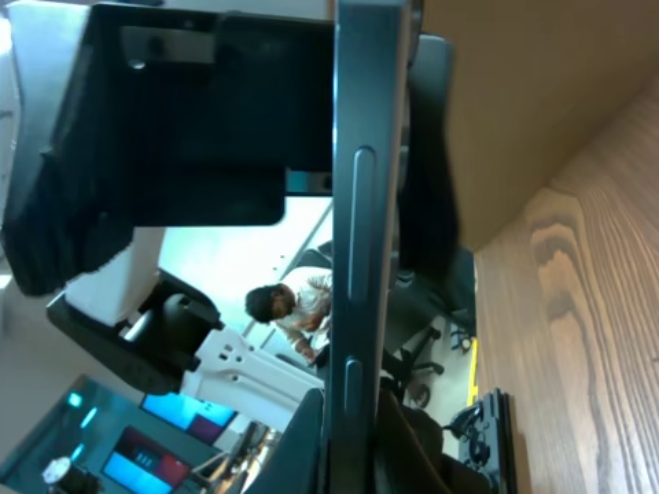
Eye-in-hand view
The spot at pixel (195, 342) sits 41 cm from the camera.
The camera's distance to the spot at pixel (132, 54) comes out to 13 cm.
Of the spot at pixel (95, 332) and the spot at pixel (658, 218), the shallower in depth is the spot at pixel (95, 332).
The picture puts the spot at pixel (589, 69) at a depth of 67 cm.
A string stretched from the spot at pixel (28, 96) to the spot at pixel (95, 332) would measure 33 cm.
The camera's distance to the spot at pixel (489, 271) comes out to 81 cm.
The distance from the camera to the spot at pixel (28, 96) is 9 cm.
distance from the spot at pixel (589, 69) to the spot at pixel (489, 271) is roughly 37 cm
